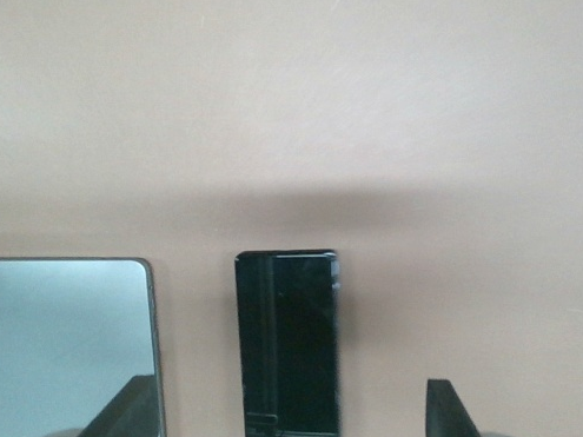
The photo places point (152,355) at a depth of 34.5 centimeters.
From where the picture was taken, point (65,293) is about 34.7 centimeters away.
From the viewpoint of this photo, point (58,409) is 36.1 centimeters away.
